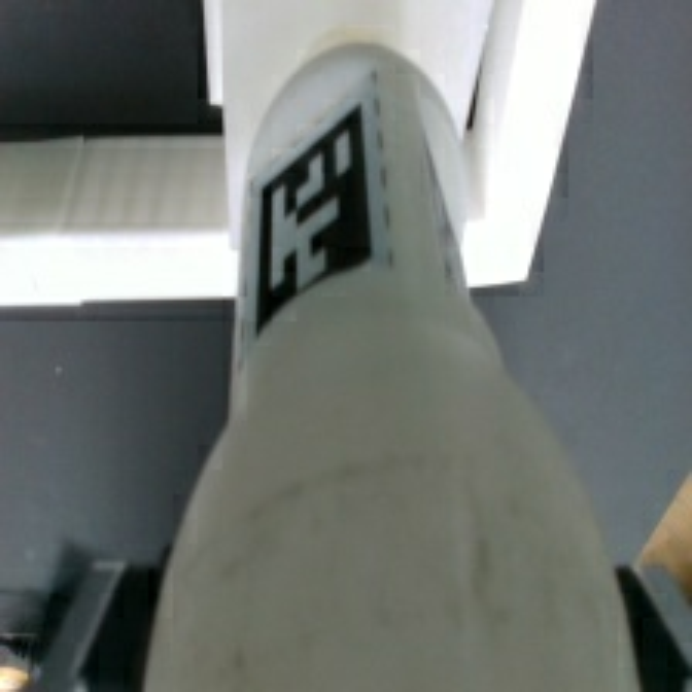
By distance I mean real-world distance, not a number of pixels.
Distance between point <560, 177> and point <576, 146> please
1.0 cm.
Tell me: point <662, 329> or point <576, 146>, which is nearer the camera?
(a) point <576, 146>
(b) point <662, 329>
(a) point <576, 146>
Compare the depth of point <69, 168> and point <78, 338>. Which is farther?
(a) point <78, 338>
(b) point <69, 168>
(a) point <78, 338>
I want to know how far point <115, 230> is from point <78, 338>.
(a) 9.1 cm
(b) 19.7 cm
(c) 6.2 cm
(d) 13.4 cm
(a) 9.1 cm
